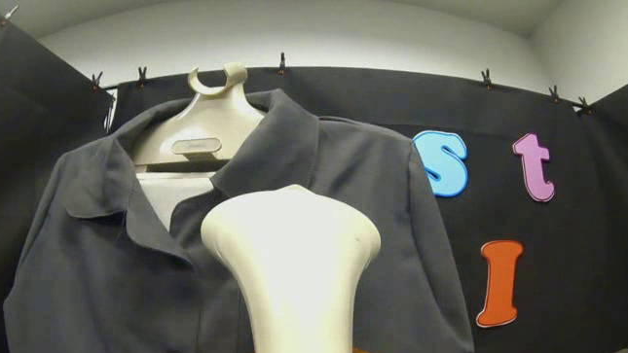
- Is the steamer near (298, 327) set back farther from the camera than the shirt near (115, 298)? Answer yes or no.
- no
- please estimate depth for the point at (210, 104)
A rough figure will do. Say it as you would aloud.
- thirty-four centimetres
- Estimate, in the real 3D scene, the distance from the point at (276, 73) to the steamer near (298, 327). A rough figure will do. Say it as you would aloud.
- one hundred twenty-three centimetres
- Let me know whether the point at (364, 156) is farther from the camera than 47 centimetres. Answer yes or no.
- no
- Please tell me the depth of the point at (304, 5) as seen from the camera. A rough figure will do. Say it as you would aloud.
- two hundred seventeen centimetres
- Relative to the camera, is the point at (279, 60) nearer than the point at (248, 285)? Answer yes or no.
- no
